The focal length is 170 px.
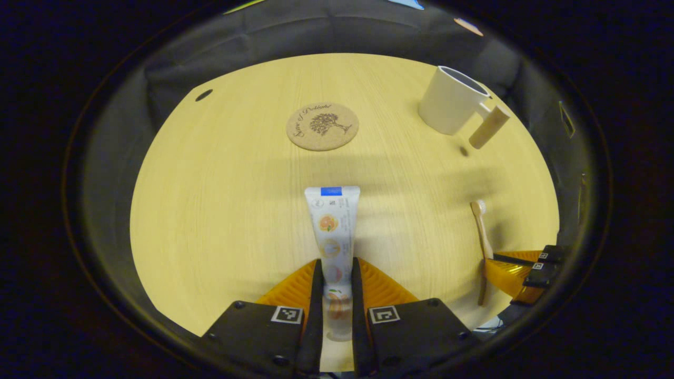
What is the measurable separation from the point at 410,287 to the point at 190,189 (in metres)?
0.311

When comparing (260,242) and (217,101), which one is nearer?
(260,242)

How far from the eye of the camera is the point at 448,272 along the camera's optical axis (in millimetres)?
143

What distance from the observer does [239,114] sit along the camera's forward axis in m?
0.219

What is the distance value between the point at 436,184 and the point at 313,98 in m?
0.231

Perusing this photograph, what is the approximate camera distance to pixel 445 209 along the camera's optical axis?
0.549 ft

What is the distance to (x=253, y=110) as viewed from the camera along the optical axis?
22.1 centimetres

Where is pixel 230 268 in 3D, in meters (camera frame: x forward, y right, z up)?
(0.143, -0.116, -0.093)

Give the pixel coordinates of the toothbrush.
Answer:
(481, 237)

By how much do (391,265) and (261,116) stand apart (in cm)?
28.3

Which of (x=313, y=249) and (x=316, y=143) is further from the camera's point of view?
(x=316, y=143)

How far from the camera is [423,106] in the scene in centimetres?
20.0

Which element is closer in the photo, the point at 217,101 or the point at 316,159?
the point at 316,159

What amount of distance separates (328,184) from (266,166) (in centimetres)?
7.8

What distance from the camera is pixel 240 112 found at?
8.68 inches

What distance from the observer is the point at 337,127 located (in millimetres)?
202

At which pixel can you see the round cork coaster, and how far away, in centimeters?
(322, 126), 20.3 centimeters

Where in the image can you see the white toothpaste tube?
(330, 226)

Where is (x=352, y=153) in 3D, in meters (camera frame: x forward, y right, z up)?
(0.190, 0.019, 0.053)

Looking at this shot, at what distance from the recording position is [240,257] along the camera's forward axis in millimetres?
147

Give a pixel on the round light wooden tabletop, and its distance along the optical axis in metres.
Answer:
(221, 200), 0.169 metres
